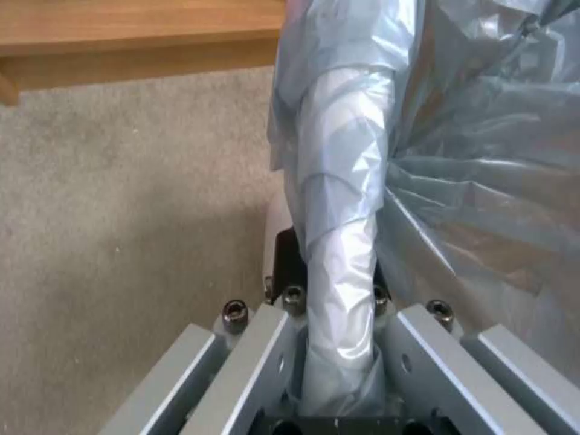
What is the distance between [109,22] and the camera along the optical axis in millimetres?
342

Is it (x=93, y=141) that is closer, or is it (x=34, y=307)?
(x=34, y=307)

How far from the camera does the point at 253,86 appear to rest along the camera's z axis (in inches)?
17.07

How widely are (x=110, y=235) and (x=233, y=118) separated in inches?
7.47

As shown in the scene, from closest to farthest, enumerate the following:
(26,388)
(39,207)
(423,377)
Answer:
(423,377) < (26,388) < (39,207)

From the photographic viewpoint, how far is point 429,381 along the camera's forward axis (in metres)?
0.077

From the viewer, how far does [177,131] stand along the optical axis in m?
0.396

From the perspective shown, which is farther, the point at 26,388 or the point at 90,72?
the point at 90,72

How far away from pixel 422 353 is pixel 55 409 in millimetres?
353

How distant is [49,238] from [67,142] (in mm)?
93

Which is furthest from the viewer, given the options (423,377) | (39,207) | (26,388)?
(39,207)

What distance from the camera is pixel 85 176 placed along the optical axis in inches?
14.15

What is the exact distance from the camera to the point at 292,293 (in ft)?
0.352

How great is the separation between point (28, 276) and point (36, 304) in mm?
27

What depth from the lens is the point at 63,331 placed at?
0.307m

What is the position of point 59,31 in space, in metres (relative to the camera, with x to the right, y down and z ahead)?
(-0.255, -0.152, 0.325)

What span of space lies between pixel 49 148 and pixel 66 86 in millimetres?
67

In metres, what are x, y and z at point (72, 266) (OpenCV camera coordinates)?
(-0.243, 0.042, 0.328)

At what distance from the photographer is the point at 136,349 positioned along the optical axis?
12.26 inches

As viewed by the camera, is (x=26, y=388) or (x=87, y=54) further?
(x=87, y=54)

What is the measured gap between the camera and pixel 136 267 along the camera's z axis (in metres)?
0.335

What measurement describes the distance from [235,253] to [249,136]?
0.420 feet

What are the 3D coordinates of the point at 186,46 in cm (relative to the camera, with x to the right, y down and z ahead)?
(-13.5, -16.4, 38.1)
